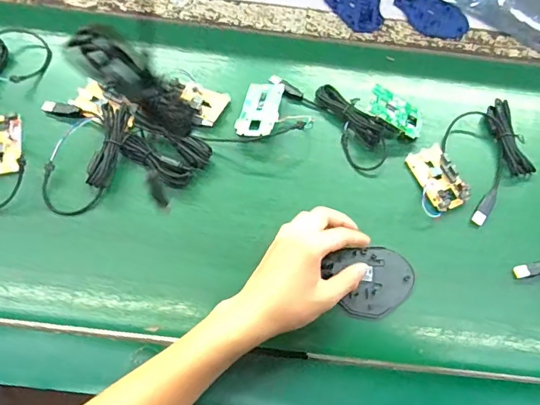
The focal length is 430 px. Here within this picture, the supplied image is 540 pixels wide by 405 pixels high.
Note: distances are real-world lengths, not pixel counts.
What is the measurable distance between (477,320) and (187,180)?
34.7 centimetres

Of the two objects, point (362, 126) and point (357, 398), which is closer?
point (357, 398)

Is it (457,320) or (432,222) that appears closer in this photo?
(457,320)

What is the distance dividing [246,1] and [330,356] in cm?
49.4

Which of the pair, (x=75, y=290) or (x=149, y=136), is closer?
(x=75, y=290)

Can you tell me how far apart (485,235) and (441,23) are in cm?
32.4

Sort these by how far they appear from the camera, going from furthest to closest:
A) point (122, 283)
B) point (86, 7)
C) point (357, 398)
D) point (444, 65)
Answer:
point (86, 7)
point (444, 65)
point (122, 283)
point (357, 398)

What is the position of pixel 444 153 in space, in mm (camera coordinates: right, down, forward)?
(208, -59, 498)

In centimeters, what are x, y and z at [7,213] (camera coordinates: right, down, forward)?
(-28.0, 1.3, 49.9)

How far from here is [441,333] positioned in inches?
16.48

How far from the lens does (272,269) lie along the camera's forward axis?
0.40 meters

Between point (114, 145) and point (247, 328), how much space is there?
0.27m

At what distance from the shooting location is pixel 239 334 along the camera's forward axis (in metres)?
0.36

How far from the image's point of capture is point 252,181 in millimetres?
505

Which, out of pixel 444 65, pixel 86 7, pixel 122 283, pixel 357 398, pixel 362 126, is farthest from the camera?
pixel 86 7

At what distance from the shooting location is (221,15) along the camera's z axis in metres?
0.62

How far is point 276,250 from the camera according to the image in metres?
0.41

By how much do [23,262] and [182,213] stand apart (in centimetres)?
17.3

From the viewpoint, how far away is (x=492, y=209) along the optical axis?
471 millimetres

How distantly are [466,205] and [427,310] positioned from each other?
0.439 feet

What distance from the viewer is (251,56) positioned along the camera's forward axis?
59.5cm

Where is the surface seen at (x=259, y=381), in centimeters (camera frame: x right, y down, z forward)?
(-0.9, 17.1, 40.9)

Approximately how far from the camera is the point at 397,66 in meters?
0.58
